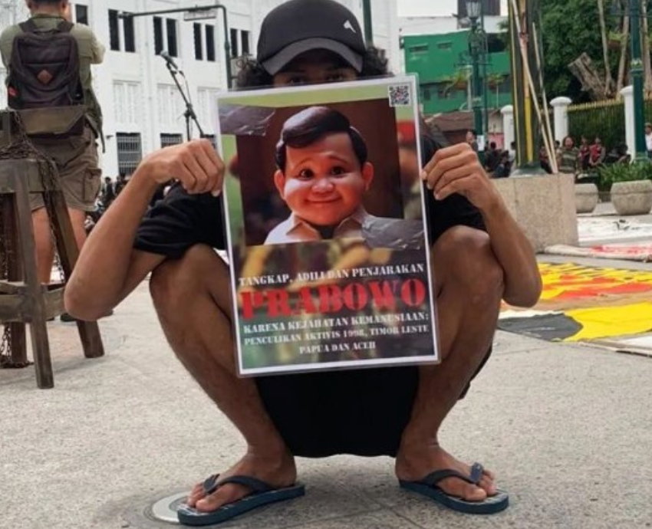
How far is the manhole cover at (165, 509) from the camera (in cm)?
259.2
